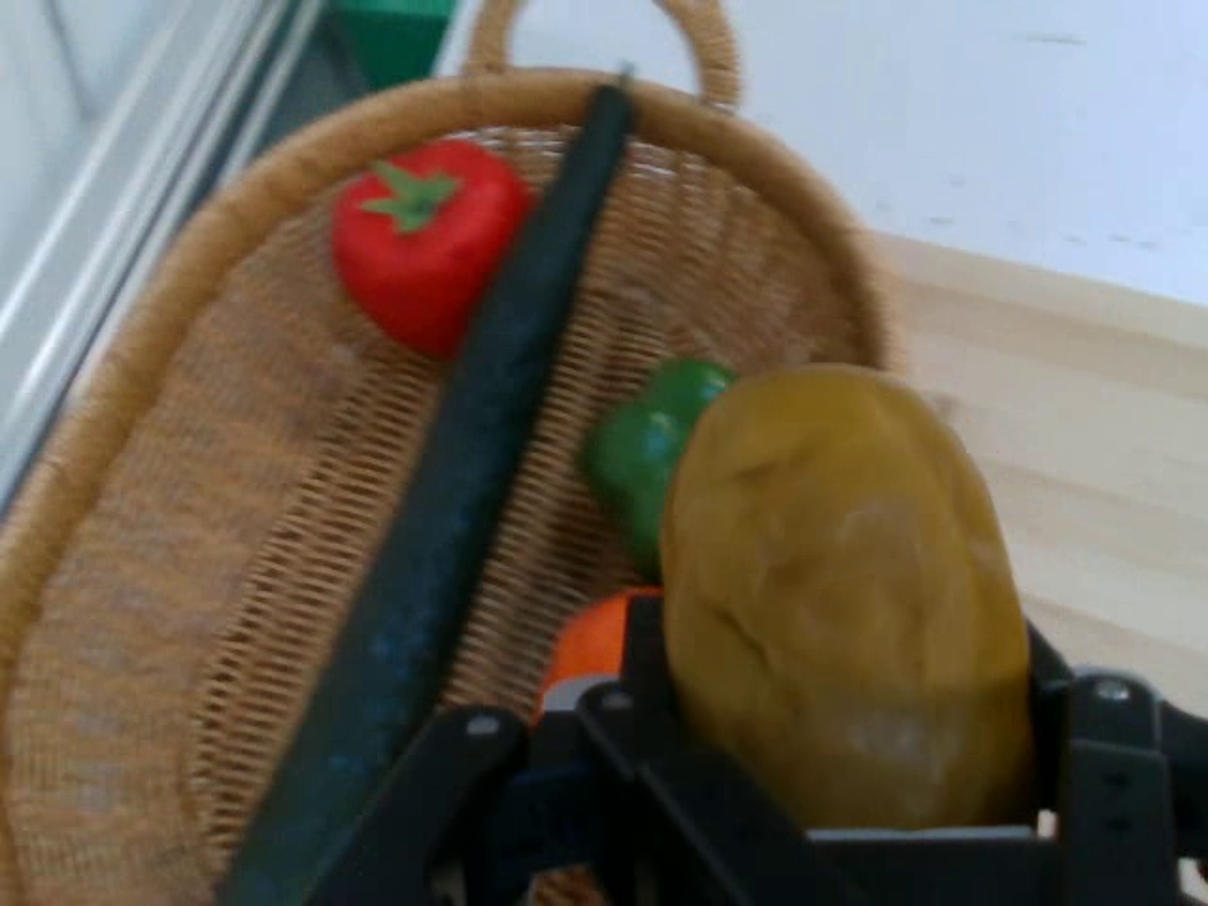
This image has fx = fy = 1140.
Operator: Which has the lower depth value, the wicker basket located at x=134, y=623 or the orange pepper located at x=595, y=640?
Robot: The nearer one is the orange pepper.
Operator: How far back from the lens is the green pepper located at x=642, y=450, in cm?
Robot: It's roughly 33.4 centimeters from the lens.
Operator: Find the depth of the red tomato located at x=425, y=242. Measure in cm.
Robot: About 39.5 centimeters from the camera.
Operator: Hey, how wide's the red tomato located at x=425, y=242, in cm?
Robot: Approximately 6.3 centimeters.
Operator: Checking: how far is the wooden cutting board located at x=1057, y=436 from the green pepper located at x=642, y=450, in cm?
Robot: Roughly 17.8 centimeters.
Operator: Which is farther away in this picture, the long dark cucumber located at x=461, y=512 or the yellowish-brown potato located at x=842, y=595?
Robot: Farther: the long dark cucumber
